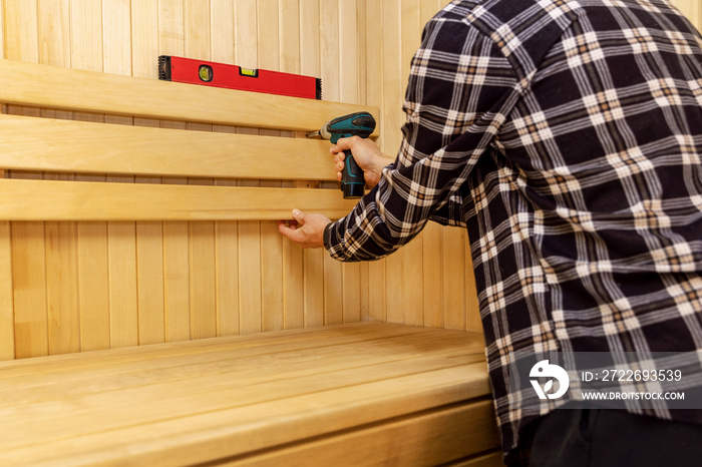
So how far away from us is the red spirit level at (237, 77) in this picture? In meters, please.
2.05m
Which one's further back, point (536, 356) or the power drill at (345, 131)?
the power drill at (345, 131)
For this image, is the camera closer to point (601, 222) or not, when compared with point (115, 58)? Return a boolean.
true
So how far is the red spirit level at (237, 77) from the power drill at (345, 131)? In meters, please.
0.27m
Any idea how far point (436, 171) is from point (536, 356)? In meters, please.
0.34m
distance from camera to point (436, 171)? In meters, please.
1.54m
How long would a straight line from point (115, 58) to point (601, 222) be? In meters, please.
1.06m
